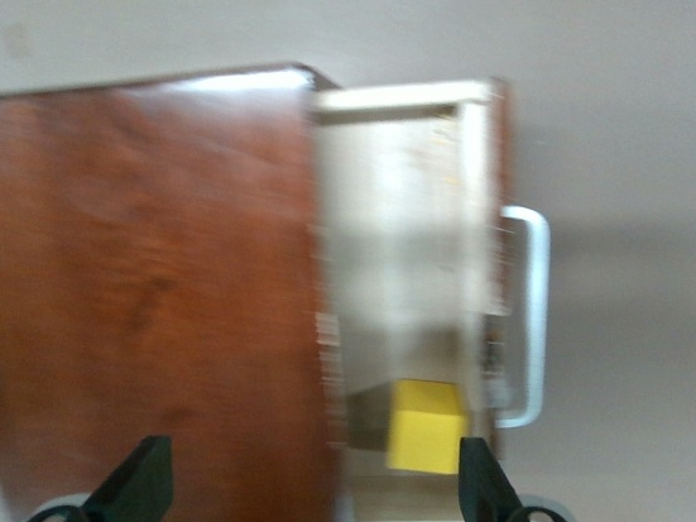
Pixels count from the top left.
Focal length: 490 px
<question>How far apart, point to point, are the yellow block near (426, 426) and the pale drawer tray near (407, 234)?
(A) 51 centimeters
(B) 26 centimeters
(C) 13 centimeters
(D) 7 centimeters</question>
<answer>C</answer>
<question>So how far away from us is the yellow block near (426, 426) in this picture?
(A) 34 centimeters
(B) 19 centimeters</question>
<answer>A</answer>
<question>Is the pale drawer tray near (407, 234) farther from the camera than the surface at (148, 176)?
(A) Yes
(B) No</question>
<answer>A</answer>
